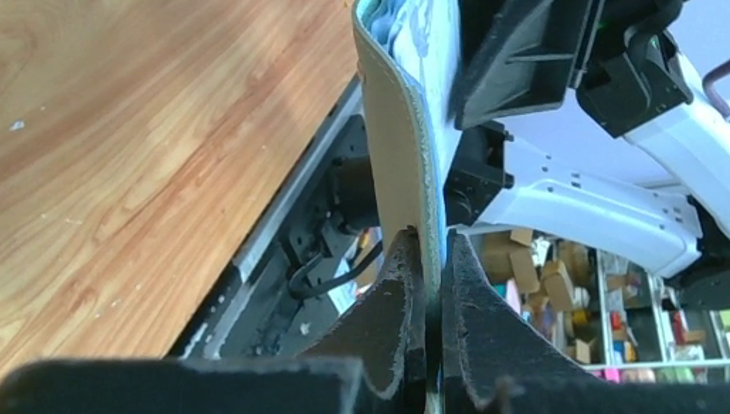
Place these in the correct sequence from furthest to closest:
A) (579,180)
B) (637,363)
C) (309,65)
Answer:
1. (637,363)
2. (309,65)
3. (579,180)

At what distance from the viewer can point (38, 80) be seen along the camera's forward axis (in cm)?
29.2

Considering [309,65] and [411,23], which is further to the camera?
[309,65]

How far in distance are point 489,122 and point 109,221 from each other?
295 millimetres

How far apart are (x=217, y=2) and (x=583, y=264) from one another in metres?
5.211

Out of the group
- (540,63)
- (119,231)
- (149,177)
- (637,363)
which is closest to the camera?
(540,63)

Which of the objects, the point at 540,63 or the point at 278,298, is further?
the point at 278,298

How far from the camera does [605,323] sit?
184.20 inches

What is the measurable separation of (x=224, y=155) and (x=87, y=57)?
114mm

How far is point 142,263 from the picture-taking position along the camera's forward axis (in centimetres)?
33.7

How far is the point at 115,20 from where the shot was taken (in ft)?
1.106

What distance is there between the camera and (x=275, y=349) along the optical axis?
0.431 meters

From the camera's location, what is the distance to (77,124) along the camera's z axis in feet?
1.013

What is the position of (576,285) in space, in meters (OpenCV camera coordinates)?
(1.818, 0.678, 5.134)

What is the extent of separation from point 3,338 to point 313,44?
0.362 meters

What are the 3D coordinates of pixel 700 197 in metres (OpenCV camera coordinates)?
(0.261, -0.007, 0.448)

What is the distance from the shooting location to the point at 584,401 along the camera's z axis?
0.106 feet

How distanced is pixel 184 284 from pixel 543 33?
9.44 inches

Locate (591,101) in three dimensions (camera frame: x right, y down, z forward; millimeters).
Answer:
(144, -67, 371)

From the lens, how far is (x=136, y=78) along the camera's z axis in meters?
0.347

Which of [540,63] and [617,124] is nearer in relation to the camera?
[540,63]

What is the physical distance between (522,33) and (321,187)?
298mm

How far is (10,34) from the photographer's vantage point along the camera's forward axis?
281 millimetres
